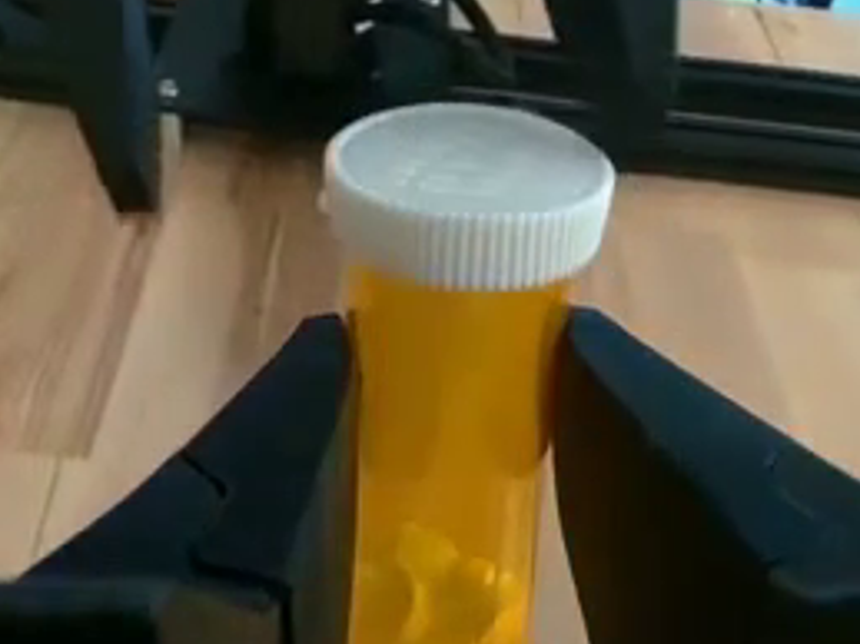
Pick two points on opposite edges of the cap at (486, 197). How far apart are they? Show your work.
Real size ≈ 2.5 cm
Edge pixels: (323, 188), (608, 204)
Size in the image = √((608 − 323)² + (204 − 188)²) = 285 px
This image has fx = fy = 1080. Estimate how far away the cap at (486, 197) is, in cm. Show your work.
Distance from the camera = focal length × real size / size in the image = 1080 × 2.5 / 285 = 9.5 cm
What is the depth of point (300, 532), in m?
0.066
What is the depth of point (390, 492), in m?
0.101
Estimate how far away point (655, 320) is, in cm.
38.9
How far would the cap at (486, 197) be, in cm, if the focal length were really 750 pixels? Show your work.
Distance from the camera = focal length × real size / size in the image = 750 × 2.5 / 285 = 6.6 cm
